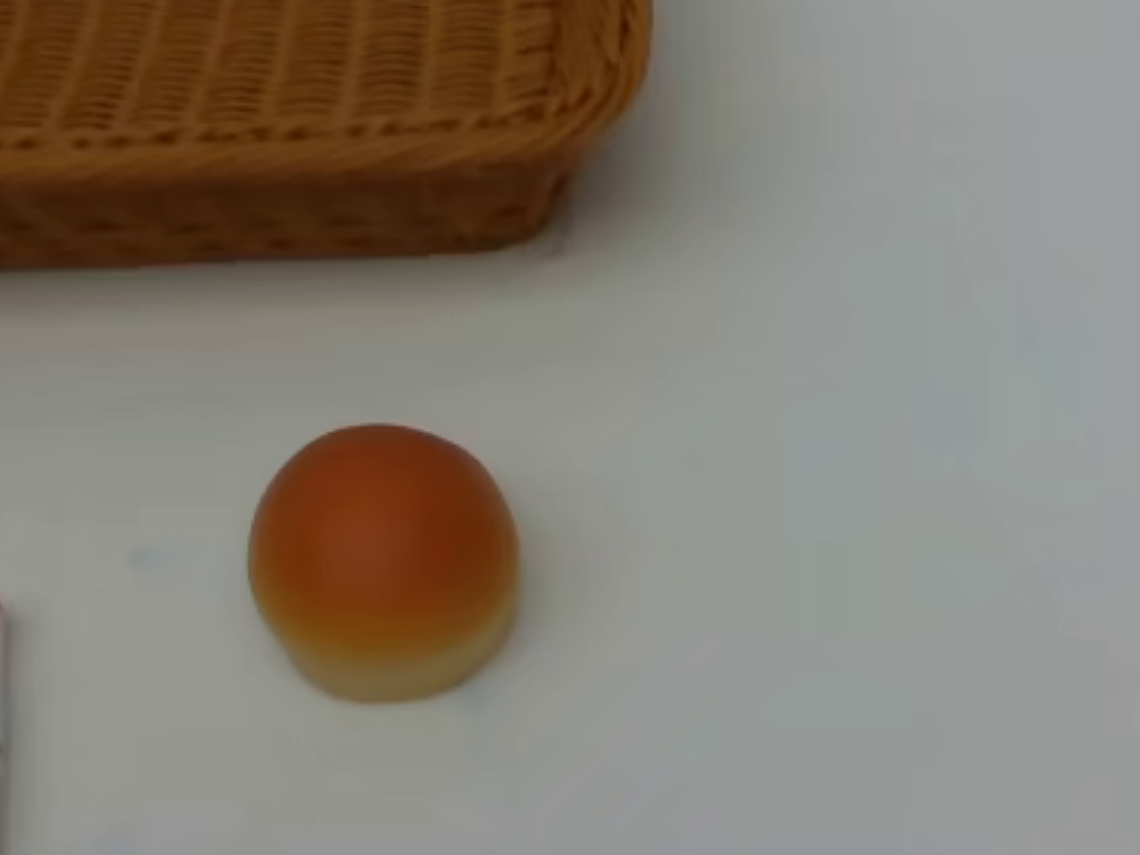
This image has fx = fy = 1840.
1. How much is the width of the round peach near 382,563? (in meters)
Roughly 0.062 m
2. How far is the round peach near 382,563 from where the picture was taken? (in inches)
Roughly 16.1 in
